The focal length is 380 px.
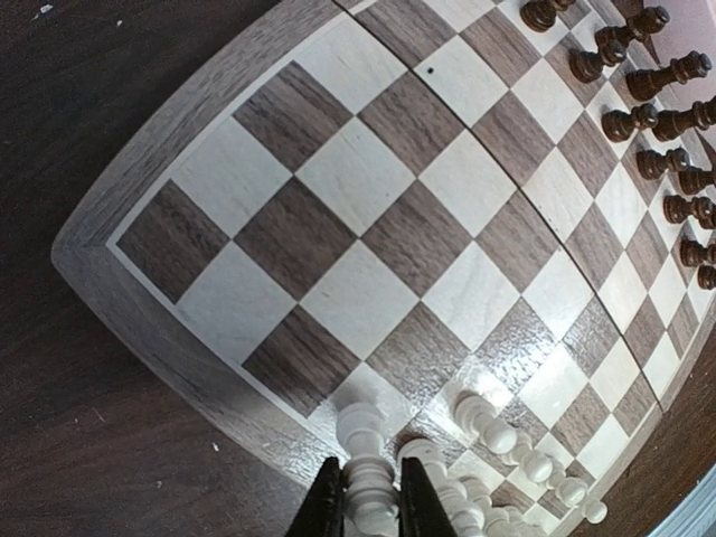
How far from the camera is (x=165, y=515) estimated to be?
144 millimetres

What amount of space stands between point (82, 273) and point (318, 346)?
90 millimetres

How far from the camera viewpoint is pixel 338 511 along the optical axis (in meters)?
0.075

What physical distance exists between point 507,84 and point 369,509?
6.08 inches

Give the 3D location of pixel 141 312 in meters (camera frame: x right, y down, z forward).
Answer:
(-0.078, 0.011, 0.114)

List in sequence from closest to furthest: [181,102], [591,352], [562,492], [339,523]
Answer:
[339,523] < [181,102] < [562,492] < [591,352]

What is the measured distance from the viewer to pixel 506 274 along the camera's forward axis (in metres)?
0.138

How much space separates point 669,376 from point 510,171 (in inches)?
6.29

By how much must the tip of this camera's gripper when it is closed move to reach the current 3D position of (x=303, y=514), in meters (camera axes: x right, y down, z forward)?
(-0.014, -0.005, -0.027)

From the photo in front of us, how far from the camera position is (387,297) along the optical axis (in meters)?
0.130

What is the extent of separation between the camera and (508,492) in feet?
0.493

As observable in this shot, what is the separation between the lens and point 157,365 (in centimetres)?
11.6

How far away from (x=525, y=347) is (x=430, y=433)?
2.03 inches

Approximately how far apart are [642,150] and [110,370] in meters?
0.275

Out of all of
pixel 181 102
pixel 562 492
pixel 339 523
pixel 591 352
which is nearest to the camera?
pixel 339 523

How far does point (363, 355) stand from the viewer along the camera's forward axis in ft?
0.427

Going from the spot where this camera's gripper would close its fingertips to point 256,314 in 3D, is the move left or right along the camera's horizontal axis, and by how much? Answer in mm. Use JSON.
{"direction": "left", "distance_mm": 38}

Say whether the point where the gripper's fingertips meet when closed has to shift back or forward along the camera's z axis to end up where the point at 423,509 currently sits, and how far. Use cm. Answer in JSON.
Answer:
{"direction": "back", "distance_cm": 2.6}

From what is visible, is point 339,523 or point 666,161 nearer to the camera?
point 339,523

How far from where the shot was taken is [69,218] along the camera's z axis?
0.105 metres

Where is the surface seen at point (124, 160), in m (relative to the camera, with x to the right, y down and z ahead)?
(-0.084, -0.041, 0.108)

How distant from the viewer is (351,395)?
13.1 cm

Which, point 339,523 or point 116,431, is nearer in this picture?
point 339,523

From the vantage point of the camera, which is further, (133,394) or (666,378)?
(666,378)

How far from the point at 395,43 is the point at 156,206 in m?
0.104

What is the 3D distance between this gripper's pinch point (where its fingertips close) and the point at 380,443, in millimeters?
20

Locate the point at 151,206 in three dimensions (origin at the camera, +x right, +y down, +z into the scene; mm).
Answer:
(-73, -25, 112)
